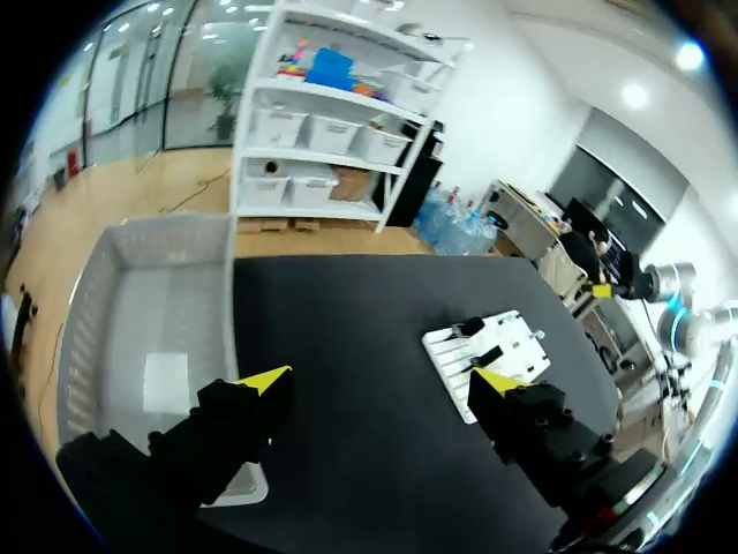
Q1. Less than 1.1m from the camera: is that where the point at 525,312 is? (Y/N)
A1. Y

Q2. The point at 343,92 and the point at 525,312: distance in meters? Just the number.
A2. 1.39

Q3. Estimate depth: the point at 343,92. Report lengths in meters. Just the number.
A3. 1.06

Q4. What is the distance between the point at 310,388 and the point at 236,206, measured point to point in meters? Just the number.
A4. 1.50

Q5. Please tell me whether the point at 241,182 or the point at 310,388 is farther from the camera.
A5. point at 241,182

